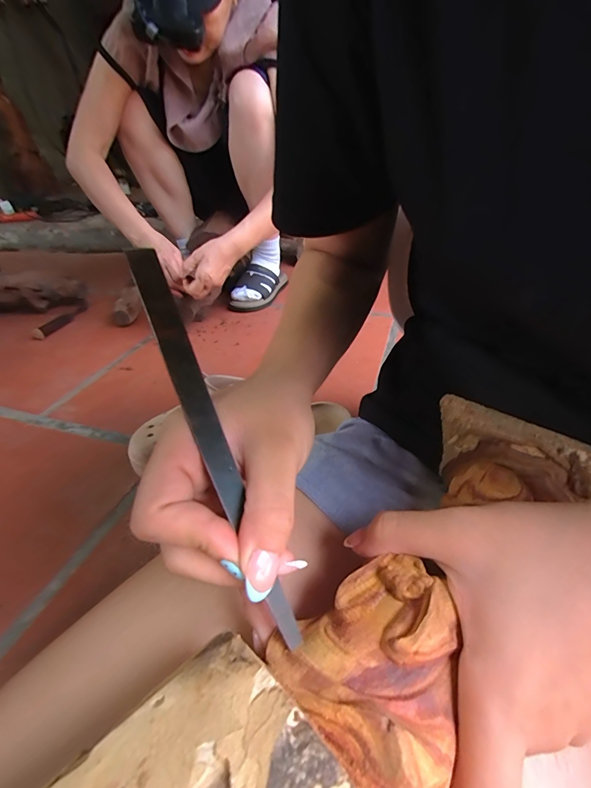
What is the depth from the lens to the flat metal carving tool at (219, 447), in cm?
15.6
